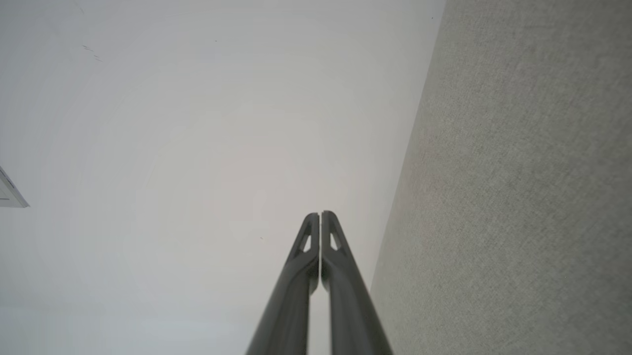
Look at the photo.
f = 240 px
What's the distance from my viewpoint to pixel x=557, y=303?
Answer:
13.8 centimeters
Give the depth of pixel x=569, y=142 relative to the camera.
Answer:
13.4 centimeters
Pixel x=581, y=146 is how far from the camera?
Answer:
12.7 centimeters
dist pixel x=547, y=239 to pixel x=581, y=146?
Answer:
5.9 centimeters
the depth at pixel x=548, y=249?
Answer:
14.5 centimeters
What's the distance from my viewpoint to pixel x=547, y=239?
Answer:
14.6 centimeters
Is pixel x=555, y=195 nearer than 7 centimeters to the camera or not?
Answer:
no
